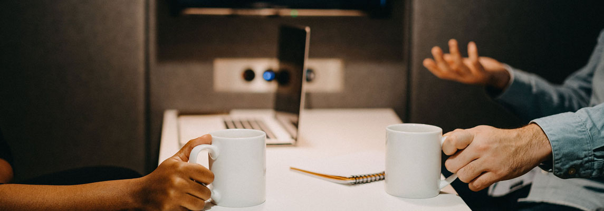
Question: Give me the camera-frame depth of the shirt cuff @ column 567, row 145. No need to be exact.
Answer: 89 cm

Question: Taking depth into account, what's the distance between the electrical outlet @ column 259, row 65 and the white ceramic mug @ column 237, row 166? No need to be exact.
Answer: 74 cm

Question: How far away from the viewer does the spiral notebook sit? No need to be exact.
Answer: 93 cm

